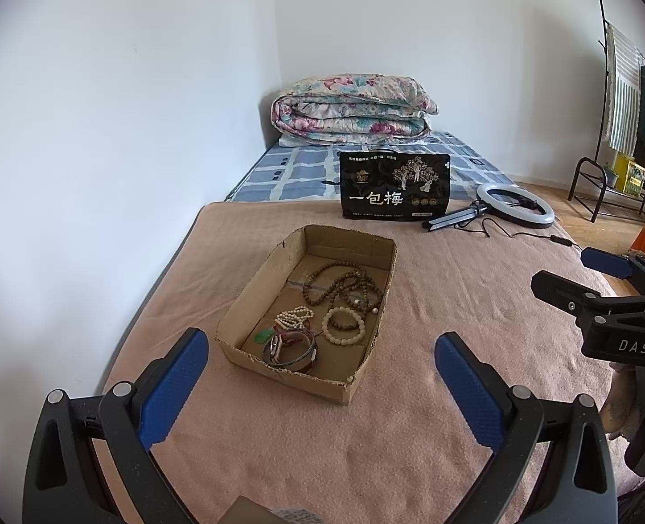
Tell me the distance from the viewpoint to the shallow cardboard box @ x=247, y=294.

approximately 14.0 inches

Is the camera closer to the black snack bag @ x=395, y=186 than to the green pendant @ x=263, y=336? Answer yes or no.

no

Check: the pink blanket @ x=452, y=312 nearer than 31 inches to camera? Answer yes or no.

yes

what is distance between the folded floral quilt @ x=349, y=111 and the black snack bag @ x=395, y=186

approximately 28.1 inches

